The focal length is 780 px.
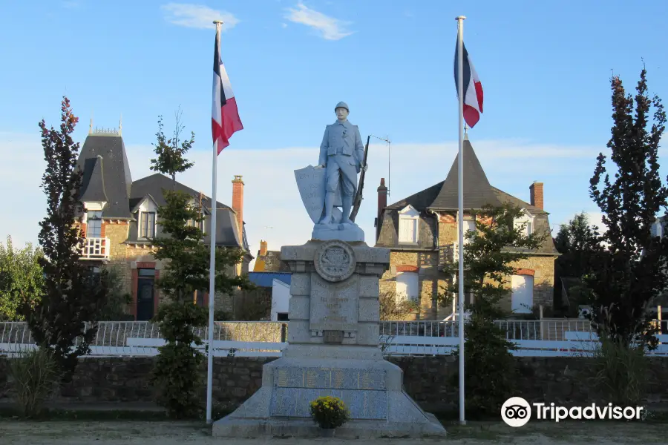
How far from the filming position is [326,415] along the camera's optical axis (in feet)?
35.1

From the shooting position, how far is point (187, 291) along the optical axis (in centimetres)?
1566

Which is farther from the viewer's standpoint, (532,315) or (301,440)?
(532,315)

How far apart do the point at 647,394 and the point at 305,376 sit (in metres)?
9.06

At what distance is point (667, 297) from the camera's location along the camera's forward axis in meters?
29.8

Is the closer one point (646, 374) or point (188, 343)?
point (646, 374)

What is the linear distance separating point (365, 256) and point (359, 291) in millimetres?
554

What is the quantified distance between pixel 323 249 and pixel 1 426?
5763 mm

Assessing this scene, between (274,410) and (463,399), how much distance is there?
311 centimetres

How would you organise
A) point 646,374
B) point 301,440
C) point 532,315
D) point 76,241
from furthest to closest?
1. point 532,315
2. point 76,241
3. point 646,374
4. point 301,440

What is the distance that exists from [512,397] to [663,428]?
2542mm

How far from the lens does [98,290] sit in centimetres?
1500

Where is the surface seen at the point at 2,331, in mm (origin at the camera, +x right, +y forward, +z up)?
(-8663, 20344, -2842)

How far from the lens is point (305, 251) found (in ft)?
40.0

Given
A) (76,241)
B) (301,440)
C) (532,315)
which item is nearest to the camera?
(301,440)

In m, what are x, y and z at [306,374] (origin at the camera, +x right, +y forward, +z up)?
(-0.41, 11.60, -2.27)

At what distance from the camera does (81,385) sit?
1794 centimetres

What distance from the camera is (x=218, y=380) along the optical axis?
18.0 metres

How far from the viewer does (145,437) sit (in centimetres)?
1109

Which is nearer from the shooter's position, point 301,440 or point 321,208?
point 301,440

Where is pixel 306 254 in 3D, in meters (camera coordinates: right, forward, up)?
(-0.44, 12.18, -0.51)

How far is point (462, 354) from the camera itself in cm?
1267

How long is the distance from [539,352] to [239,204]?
21.3 m
